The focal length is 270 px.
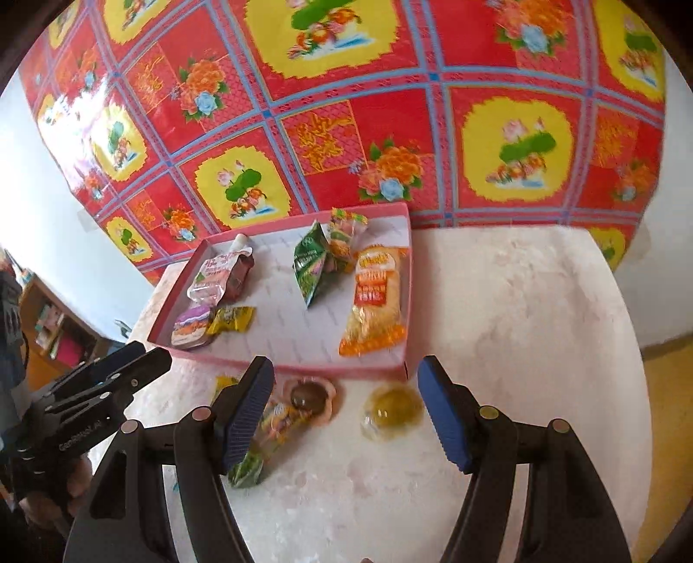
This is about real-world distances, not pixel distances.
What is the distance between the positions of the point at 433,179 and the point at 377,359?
17.0 centimetres

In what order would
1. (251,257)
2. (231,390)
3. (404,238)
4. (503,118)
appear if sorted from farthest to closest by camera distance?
(251,257) > (404,238) > (503,118) > (231,390)

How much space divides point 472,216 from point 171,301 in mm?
360

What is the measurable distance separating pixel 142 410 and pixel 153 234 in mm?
269

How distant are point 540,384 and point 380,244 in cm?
18.9

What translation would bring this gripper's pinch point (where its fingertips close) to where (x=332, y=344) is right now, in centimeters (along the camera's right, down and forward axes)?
(-1.3, 0.7, 8.1)

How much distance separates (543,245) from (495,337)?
118 mm

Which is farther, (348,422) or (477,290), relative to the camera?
(477,290)

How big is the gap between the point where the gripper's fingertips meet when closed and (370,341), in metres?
0.065

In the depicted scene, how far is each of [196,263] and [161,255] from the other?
0.451ft

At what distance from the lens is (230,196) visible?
275mm

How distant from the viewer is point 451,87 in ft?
0.495

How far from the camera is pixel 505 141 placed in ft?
0.572

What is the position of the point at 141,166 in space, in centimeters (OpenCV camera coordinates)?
(-26.4, -15.8, 23.7)

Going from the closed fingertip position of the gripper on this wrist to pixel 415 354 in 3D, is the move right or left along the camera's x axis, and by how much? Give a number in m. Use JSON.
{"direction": "right", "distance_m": 0.049}

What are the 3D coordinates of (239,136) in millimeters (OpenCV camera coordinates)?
(-105, -150, 213)

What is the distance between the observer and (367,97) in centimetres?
17.4

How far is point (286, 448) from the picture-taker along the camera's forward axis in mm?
165

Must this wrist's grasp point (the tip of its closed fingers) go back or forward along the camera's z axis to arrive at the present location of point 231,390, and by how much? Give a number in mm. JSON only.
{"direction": "back", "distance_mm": 45}

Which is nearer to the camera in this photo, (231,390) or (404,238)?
(231,390)

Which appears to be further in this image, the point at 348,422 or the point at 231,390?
the point at 348,422

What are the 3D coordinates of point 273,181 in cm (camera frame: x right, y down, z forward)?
(-7.7, -11.4, 25.5)

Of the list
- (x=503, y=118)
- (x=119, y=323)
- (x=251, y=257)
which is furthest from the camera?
(x=119, y=323)

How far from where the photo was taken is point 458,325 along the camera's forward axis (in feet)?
0.622

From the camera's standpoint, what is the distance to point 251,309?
0.254 metres

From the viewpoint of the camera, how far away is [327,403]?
0.572 ft

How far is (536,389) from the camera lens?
0.138 m
